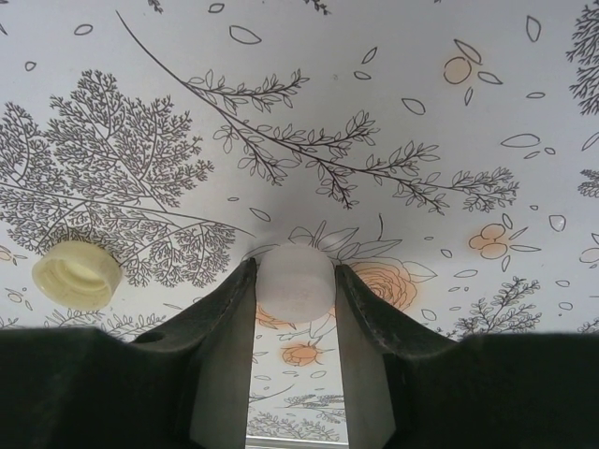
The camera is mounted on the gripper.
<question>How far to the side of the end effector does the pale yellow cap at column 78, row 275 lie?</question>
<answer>9.4 centimetres left</answer>
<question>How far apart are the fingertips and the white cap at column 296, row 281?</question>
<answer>1.3 centimetres</answer>
